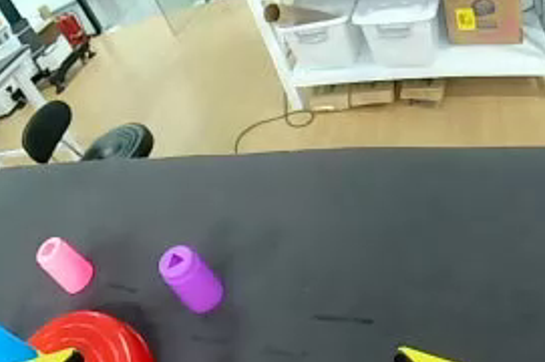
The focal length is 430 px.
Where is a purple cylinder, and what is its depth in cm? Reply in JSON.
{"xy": [186, 272], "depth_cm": 32.1}
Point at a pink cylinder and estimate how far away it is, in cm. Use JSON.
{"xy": [61, 260], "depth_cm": 40.4}
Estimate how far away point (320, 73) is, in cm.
159.1
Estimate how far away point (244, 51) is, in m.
2.412
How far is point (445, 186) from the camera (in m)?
0.340
